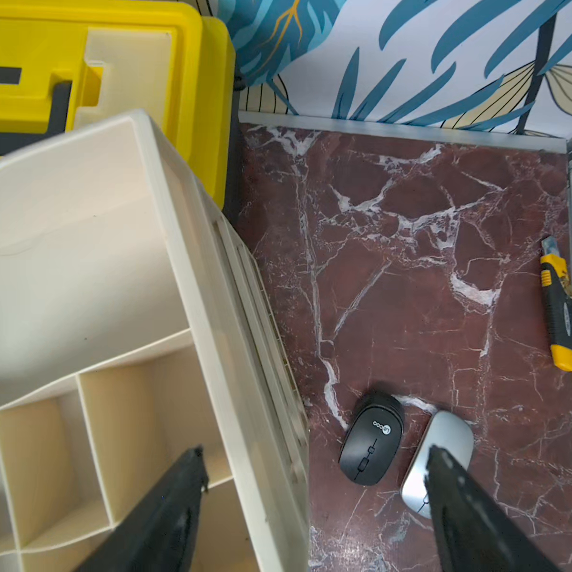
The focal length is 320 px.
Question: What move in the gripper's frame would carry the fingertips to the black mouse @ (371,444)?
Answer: 6.3 centimeters to the right / 22.7 centimeters down / 18.7 centimeters forward

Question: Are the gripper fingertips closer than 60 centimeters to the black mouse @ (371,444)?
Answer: yes

